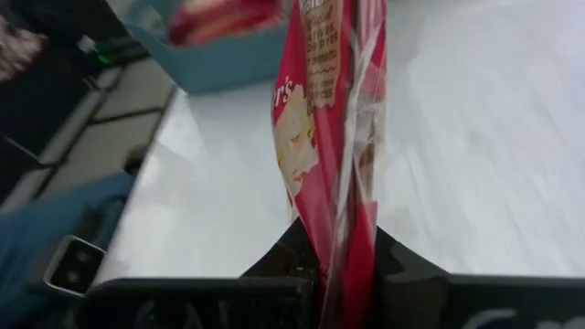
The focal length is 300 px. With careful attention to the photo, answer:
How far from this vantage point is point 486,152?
0.804 feet

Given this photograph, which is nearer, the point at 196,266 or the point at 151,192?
the point at 196,266

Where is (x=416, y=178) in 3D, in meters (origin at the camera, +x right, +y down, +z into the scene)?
(0.103, 0.011, 0.247)

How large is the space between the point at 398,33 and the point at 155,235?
0.371 metres

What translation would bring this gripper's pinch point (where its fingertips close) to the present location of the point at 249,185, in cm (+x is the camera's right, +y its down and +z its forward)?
(-5.4, 0.0, 18.2)

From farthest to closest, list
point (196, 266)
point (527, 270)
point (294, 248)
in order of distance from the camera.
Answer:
point (196, 266) → point (527, 270) → point (294, 248)

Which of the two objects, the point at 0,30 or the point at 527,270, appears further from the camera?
the point at 0,30

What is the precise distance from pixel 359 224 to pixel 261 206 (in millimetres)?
208

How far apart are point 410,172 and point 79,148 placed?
2.289 metres

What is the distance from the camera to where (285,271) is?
2.37 inches

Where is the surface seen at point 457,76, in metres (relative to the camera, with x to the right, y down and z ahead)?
(0.171, -0.094, 0.307)

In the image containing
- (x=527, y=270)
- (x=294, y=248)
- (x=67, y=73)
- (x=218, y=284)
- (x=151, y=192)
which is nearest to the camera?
(x=218, y=284)

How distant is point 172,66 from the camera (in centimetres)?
37.1

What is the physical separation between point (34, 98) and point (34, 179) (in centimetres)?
55.2

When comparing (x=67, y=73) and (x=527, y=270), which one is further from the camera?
(x=67, y=73)

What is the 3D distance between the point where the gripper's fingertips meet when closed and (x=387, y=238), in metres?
0.035

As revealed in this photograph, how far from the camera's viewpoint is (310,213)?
0.080 meters

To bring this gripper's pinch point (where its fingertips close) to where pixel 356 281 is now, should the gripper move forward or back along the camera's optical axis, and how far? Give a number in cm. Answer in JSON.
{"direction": "back", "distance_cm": 3.9}

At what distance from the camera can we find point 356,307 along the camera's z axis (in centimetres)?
7.0

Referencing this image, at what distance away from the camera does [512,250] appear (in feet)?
0.640

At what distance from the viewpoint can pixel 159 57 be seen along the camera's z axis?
36.5 cm

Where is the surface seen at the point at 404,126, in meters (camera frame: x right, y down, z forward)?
(0.107, -0.038, 0.285)

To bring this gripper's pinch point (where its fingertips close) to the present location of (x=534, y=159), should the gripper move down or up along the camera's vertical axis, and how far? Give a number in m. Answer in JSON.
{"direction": "up", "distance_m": 0.024}

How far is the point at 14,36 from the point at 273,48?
93.72 inches

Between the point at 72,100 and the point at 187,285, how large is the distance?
278.7cm

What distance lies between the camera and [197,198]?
297mm

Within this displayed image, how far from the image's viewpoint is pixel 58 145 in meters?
2.005
